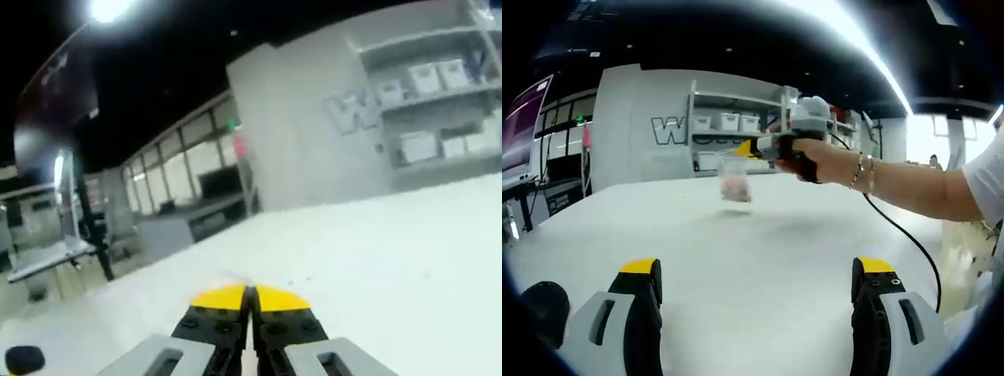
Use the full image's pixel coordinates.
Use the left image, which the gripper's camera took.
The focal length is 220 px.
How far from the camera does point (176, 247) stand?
216.5cm

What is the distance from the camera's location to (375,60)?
162.7 centimetres

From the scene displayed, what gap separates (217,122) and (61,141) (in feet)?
11.85

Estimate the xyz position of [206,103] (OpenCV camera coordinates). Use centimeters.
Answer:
(-82.3, -159.6, 382.8)

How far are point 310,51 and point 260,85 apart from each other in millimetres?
803

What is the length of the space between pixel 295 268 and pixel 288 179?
2.23 meters

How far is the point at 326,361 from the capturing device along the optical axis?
0.05 metres

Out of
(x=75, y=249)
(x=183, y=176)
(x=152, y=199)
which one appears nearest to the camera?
(x=75, y=249)

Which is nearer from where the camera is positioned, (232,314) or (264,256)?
(232,314)

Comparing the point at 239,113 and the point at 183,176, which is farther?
the point at 183,176

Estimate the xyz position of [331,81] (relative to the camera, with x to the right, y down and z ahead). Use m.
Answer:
(0.964, -1.260, 2.222)

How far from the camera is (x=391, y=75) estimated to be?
5.787 ft

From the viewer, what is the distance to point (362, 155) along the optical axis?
2.20 m

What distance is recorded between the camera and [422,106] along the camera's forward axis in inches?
65.39

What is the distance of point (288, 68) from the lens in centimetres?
243.9

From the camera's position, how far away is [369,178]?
7.159 ft

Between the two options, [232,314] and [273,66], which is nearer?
[232,314]

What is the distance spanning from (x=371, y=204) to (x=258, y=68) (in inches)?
97.83

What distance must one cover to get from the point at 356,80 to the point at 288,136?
108.6 centimetres

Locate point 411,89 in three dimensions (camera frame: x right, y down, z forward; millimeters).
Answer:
(1409, -853, 1363)

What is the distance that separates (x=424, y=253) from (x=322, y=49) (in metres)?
2.69

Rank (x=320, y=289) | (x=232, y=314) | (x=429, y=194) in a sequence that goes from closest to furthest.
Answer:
(x=232, y=314) → (x=320, y=289) → (x=429, y=194)

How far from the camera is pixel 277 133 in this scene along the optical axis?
258.0cm
